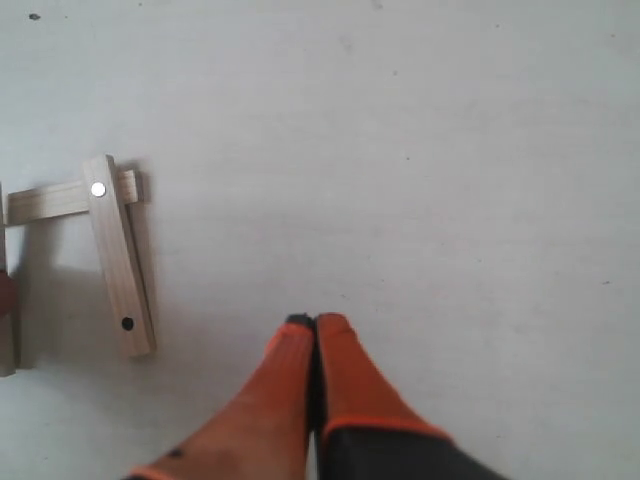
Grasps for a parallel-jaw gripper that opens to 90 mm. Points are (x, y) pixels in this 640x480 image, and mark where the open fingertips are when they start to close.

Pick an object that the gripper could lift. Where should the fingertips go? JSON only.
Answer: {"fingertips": [[90, 263], [155, 247]]}

